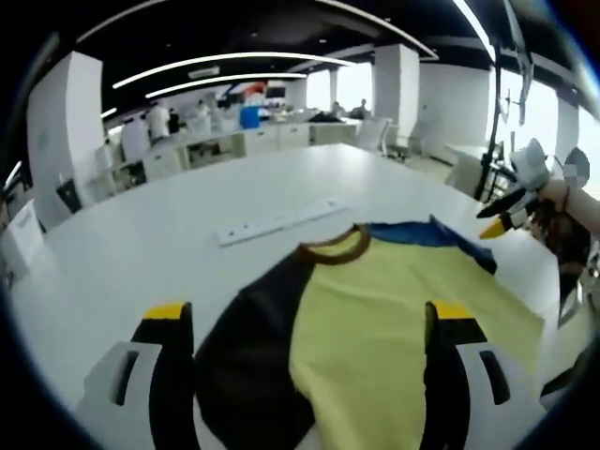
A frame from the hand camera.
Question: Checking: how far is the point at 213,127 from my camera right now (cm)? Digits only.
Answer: 191.4

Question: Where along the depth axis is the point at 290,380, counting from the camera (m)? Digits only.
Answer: 0.143

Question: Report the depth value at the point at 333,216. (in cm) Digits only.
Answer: 41.1

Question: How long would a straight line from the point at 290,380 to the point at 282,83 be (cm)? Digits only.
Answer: 740.7

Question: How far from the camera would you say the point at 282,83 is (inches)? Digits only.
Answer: 223.1

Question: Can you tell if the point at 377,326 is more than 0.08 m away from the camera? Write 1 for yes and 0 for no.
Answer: 1

